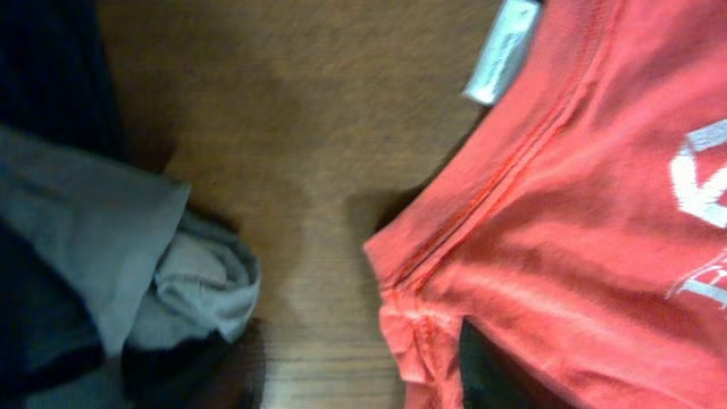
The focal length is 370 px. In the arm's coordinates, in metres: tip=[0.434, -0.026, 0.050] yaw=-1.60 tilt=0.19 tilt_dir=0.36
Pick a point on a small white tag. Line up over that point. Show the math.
Small white tag: pixel (503, 55)
Going straight down, the gripper lands at: (372, 254)
Error right in the picture ~ 0.044 m
Error up in the picture ~ 0.073 m
Picture right, in the arm's axes = (cos(yaw), sin(yaw)) = (cos(-1.60), sin(-1.60)) = (-0.029, -1.000)
Picture up, in the arm's axes = (-sin(yaw), cos(yaw)) = (1.000, -0.029)
Move = error right * picture right + error up * picture up = 0.044 * (-0.029, -1.000) + 0.073 * (1.000, -0.029) = (0.072, -0.046) m
Target = tip + move = (0.434, -0.026) + (0.072, -0.046) = (0.506, -0.072) m
Distance to move = sqrt(0.072**2 + (-0.046)**2) = 0.085 m
Lined up before moving (within 0.02 m)? 0.085 >= 0.02, so no
